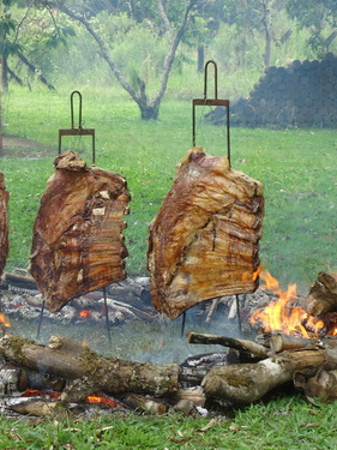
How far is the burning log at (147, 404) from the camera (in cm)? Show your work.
Edge pixels: (122, 397), (167, 411)
Real size: about 24.0 cm
Size in pixels = sqrt((167 - 122)^2 + (411 - 397)^2) = 47 px
Focal length: about 720 px
Distance from the camera = focal length * real size / size in pixels = 720 * 24.0 / 47 = 367.7 cm
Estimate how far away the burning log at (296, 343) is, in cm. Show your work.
Edge pixels: (268, 343), (318, 343)
Real size: about 27.2 cm
Size in pixels = 318 - 268 = 50 px
Distance from the camera = focal length * real size / size in pixels = 720 * 27.2 / 50 = 391.7 cm
